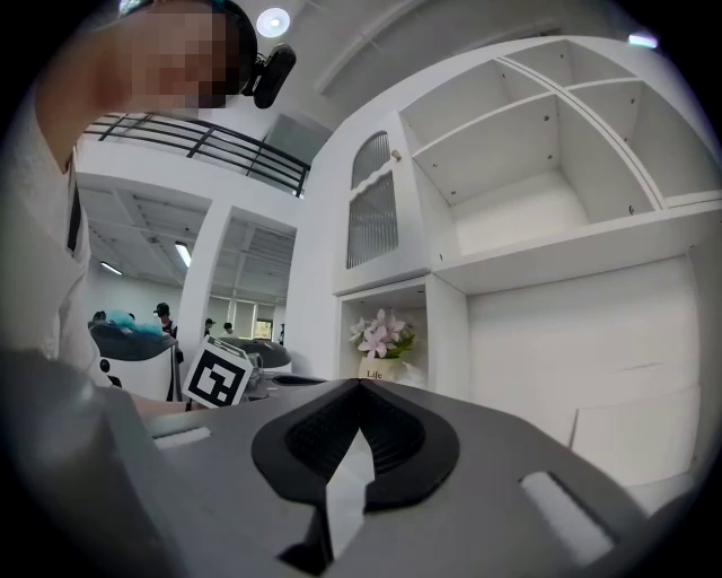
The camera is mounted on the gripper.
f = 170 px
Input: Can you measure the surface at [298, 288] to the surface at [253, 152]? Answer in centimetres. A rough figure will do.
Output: 216cm
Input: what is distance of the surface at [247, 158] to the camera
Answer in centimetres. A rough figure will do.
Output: 172cm
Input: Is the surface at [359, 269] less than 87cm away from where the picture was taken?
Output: Yes
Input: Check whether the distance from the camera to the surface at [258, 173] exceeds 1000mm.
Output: Yes
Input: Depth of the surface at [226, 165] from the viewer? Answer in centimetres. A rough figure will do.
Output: 157cm
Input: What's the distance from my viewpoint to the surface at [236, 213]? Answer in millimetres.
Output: 1529mm
